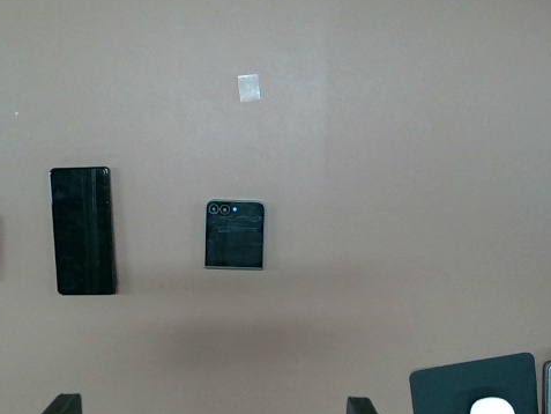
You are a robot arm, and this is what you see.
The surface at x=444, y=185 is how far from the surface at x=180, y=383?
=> Just about 41.4 centimetres.
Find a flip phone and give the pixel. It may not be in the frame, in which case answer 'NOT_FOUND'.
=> x=235, y=234
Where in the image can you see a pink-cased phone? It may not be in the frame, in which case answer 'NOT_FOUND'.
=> NOT_FOUND
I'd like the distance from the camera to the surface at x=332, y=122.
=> Looks like 54.8 centimetres.
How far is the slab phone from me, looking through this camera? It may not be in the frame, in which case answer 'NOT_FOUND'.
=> About 53.1 centimetres.
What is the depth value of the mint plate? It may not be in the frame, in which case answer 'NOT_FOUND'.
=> NOT_FOUND
